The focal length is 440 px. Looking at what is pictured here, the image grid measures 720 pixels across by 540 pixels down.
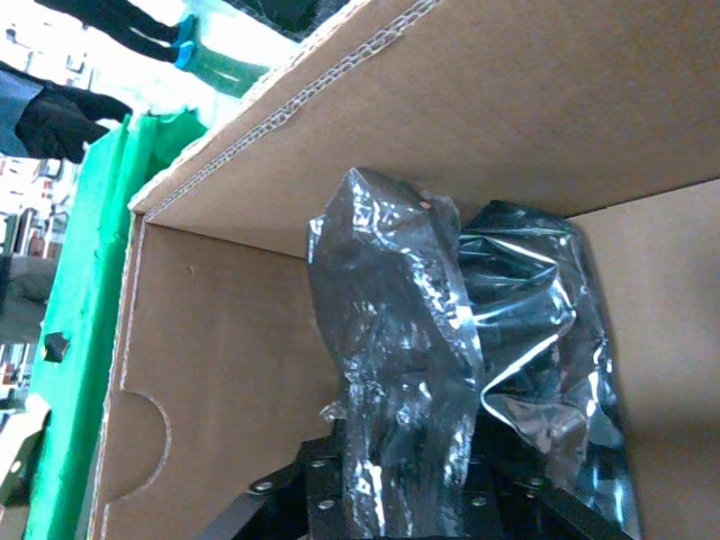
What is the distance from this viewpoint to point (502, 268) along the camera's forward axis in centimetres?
20.0

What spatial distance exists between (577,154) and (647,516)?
0.15 m

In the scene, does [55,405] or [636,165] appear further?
[55,405]

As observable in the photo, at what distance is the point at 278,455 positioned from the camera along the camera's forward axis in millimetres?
254

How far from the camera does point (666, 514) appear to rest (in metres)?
0.17

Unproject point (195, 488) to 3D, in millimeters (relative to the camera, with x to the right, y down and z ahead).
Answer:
(-82, 111, 220)

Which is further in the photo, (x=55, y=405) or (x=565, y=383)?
(x=55, y=405)

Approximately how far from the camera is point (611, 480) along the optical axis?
0.18 m

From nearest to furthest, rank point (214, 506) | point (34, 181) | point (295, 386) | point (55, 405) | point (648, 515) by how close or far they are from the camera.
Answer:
point (648, 515) → point (214, 506) → point (295, 386) → point (55, 405) → point (34, 181)

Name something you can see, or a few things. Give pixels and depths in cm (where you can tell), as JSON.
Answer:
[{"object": "box wall", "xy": [563, 101], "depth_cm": 12.8}, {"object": "packaging", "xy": [394, 338]}]

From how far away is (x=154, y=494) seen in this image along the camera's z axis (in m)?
0.21

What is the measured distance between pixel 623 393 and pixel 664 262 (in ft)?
0.19

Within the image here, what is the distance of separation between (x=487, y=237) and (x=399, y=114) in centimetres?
8.5

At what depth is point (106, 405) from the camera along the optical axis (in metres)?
0.21

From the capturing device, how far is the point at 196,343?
235 millimetres

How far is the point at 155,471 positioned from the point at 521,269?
197mm

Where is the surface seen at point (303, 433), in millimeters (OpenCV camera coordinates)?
(-33, 101, 268)

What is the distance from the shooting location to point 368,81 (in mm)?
123
